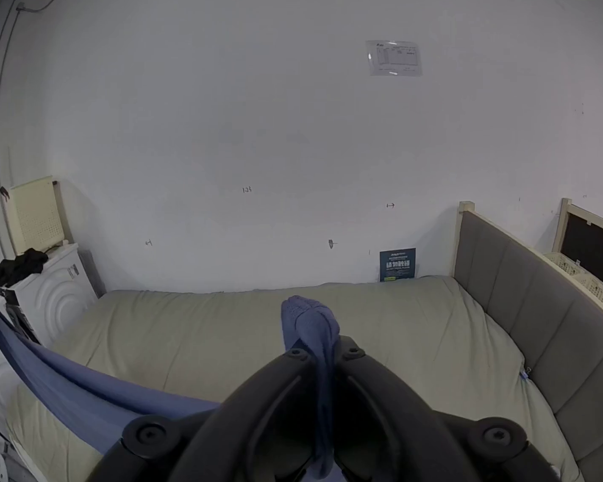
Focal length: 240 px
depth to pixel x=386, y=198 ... 38 in
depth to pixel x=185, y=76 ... 33 in
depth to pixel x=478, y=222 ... 30 in
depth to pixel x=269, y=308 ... 39 in
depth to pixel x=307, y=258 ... 44 in
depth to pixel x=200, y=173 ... 40 in
